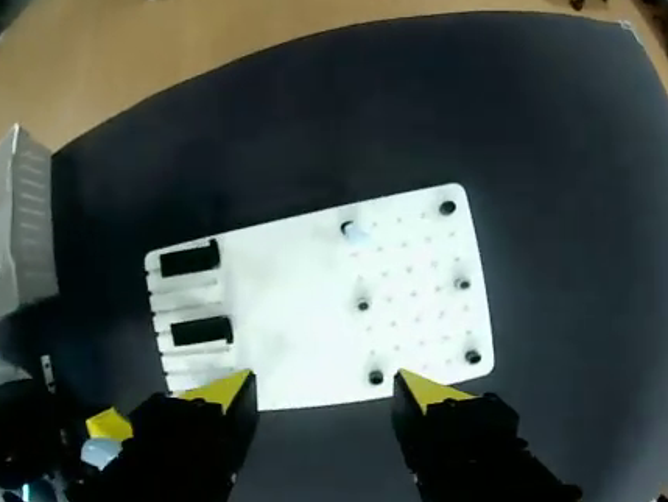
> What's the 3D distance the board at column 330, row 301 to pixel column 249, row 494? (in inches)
The distance separating the board at column 330, row 301 and pixel column 249, row 494 is roughly 9.0 in.
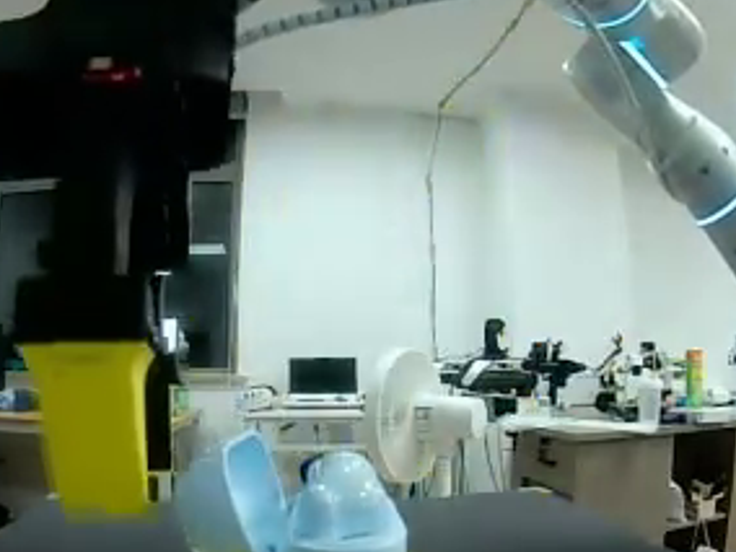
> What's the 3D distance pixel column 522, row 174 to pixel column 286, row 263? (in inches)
The distance separating pixel column 522, row 174 and pixel column 286, row 263 is roughly 53.1 in.
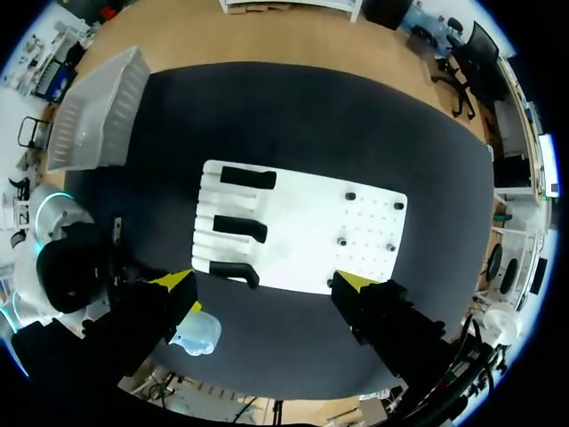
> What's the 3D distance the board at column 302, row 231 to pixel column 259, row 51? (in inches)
The distance separating the board at column 302, row 231 and pixel column 259, row 51 is roughly 52.5 in.
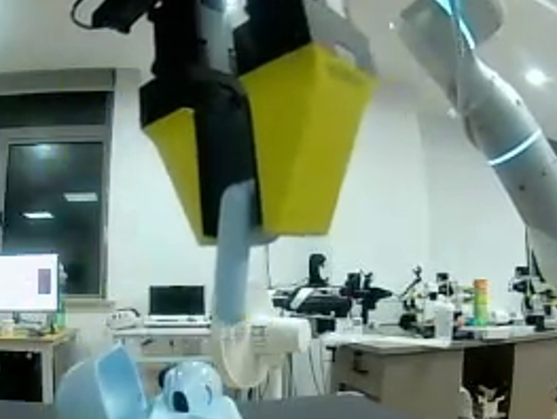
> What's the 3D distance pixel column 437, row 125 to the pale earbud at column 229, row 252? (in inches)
The distance separating pixel column 437, row 125 and the pale earbud at column 229, row 252 is roughly 138.7 in.
